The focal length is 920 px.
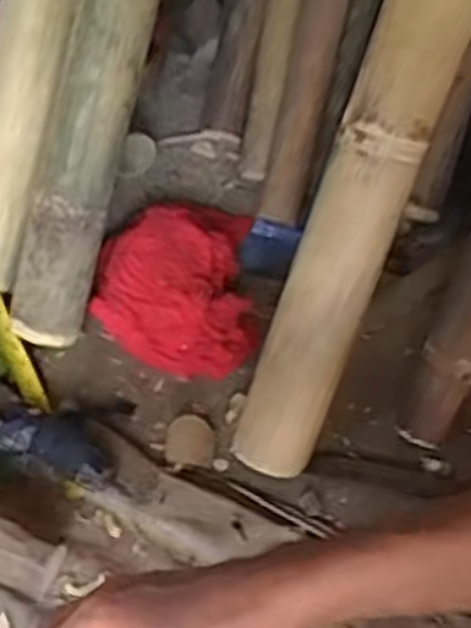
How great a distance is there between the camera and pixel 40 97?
828mm

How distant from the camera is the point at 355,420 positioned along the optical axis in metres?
0.890

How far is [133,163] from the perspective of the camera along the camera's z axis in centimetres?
113.4

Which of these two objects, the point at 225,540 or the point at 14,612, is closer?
the point at 14,612

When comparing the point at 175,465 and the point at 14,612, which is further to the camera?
the point at 175,465

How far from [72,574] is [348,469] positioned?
27.4 centimetres

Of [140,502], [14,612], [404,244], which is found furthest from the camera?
[404,244]

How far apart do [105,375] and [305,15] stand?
1.994ft

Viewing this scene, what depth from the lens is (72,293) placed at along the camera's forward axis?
2.838 feet

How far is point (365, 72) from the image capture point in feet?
2.369

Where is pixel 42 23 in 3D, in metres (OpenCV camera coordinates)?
(-0.176, -0.262, 0.836)

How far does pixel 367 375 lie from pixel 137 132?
39.9 centimetres

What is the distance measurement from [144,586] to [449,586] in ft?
0.505

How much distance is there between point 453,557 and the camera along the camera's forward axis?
462mm

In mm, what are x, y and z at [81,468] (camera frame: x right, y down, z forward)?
(-133, 133, 773)

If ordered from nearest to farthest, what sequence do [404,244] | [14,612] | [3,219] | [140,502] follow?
[14,612] → [140,502] → [3,219] → [404,244]

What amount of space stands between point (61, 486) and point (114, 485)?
0.049m

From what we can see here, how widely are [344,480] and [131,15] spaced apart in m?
0.445

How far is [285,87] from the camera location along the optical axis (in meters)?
1.215

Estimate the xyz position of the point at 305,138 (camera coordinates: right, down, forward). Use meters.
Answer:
(0.075, -0.194, 1.052)

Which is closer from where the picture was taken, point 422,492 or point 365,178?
point 365,178

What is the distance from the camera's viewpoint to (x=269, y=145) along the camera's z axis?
1148 millimetres

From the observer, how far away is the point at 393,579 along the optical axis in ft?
1.502
